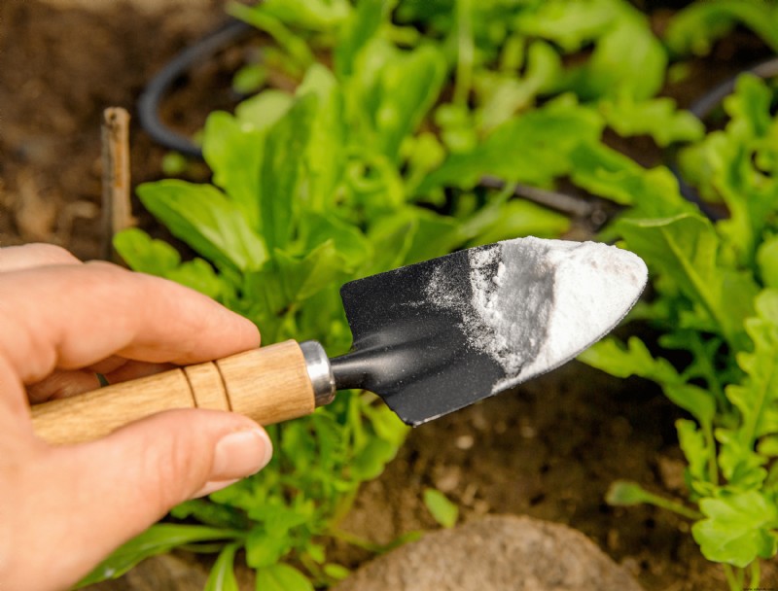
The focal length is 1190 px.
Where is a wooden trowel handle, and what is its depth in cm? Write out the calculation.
Position in the image: (193, 387)
Opposite edges: (32, 422), (330, 372)
Size in the image = √((330 − 32)² + (422 − 372)²) = 302 px
Physical size ≈ 9.5 cm
Depth = focal length × physical size / size in the image = 1190 × 9.5 / 302 = 37.4 cm
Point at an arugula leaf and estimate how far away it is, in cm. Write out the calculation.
Position in the image: (523, 149)
Opposite edges: (418, 190), (599, 118)
Size in the image = √((599 − 418)² + (190 − 118)²) = 195 px
Physical size ≈ 8.7 cm
Depth = focal length × physical size / size in the image = 1190 × 8.7 / 195 = 53.1 cm
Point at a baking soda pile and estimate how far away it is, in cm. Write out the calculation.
Position in the image: (541, 301)
Opposite edges: (434, 303), (646, 276)
Size in the image = √((646 − 434)² + (303 − 276)²) = 214 px
Physical size ≈ 7.0 cm
Depth = focal length × physical size / size in the image = 1190 × 7.0 / 214 = 38.9 cm
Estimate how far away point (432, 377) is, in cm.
39.3
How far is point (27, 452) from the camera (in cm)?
33.3
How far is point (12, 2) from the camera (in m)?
0.773
